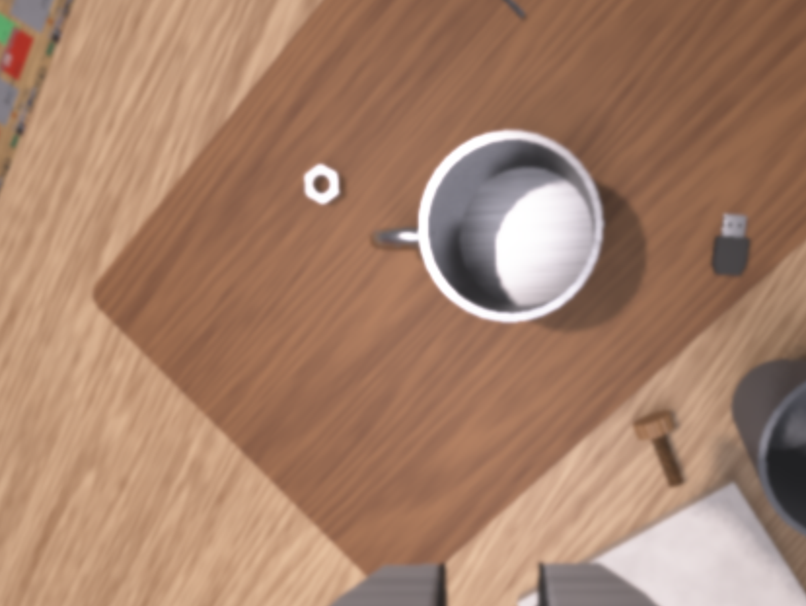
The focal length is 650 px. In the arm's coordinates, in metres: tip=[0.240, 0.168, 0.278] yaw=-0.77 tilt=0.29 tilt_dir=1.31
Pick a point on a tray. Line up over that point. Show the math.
Tray: at (711, 579)
Where the gripper would land: (562, 345)
Offset right in the picture ~ 0.097 m
Offset up in the picture ~ -0.149 m
Picture right, in the arm's axes = (cos(yaw), sin(yaw)) = (cos(-0.77), sin(-0.77)) = (0.718, -0.696)
Picture up, in the arm's axes = (-sin(yaw), cos(yaw)) = (0.696, 0.718)
Move = offset right * picture right + offset up * picture up = 0.097 * (0.718, -0.696) + (-0.149) * (0.696, 0.718) = (-0.034, -0.174) m
Goal = tip + move = (0.240, 0.168) + (-0.034, -0.174) = (0.206, -0.006) m
Length of the move = sqrt((-0.034)**2 + (-0.174)**2) = 0.177 m
Lined up before the move (within 0.02 m)? 0.177 >= 0.02, so no
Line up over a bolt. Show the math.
Bolt: at (660, 443)
Where the gripper would land: (562, 345)
Offset right in the picture ~ 0.061 m
Offset up in the picture ~ -0.057 m
Picture right, in the arm's axes = (cos(yaw), sin(yaw)) = (cos(-0.77), sin(-0.77)) = (0.718, -0.696)
Picture up, in the arm's axes = (-sin(yaw), cos(yaw)) = (0.696, 0.718)
Move = offset right * picture right + offset up * picture up = 0.061 * (0.718, -0.696) + (-0.057) * (0.696, 0.718) = (0.004, -0.083) m
Goal = tip + move = (0.240, 0.168) + (0.004, -0.083) = (0.244, 0.085) m
Length of the move = sqrt(0.004**2 + (-0.083)**2) = 0.083 m
Lined up before the move (within 0.02 m)? 0.083 >= 0.02, so no
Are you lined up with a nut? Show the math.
Nut: at (314, 184)
Where the gripper would land: (562, 345)
Offset right in the picture ~ -0.152 m
Offset up in the picture ~ 0.099 m
Picture right, in the arm's axes = (cos(yaw), sin(yaw)) = (cos(-0.77), sin(-0.77)) = (0.718, -0.696)
Picture up, in the arm's axes = (-sin(yaw), cos(yaw)) = (0.696, 0.718)
Move = offset right * picture right + offset up * picture up = -0.152 * (0.718, -0.696) + 0.099 * (0.696, 0.718) = (-0.040, 0.177) m
Goal = tip + move = (0.240, 0.168) + (-0.040, 0.177) = (0.200, 0.345) m
Length of the move = sqrt((-0.040)**2 + 0.177**2) = 0.181 m
Lined up (within 0.02 m)? 0.181 >= 0.02, so no
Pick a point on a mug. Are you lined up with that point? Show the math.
Mug: at (507, 227)
Where the gripper would land: (562, 345)
Offset right in the picture ~ -0.034 m
Offset up in the picture ~ 0.072 m
Picture right, in the arm's axes = (cos(yaw), sin(yaw)) = (cos(-0.77), sin(-0.77)) = (0.718, -0.696)
Picture up, in the arm's axes = (-sin(yaw), cos(yaw)) = (0.696, 0.718)
Move = offset right * picture right + offset up * picture up = -0.034 * (0.718, -0.696) + 0.072 * (0.696, 0.718) = (0.026, 0.075) m
Goal = tip + move = (0.240, 0.168) + (0.026, 0.075) = (0.266, 0.243) m
Length of the move = sqrt(0.026**2 + 0.075**2) = 0.079 m
Lined up (within 0.02 m)? 0.079 >= 0.02, so no
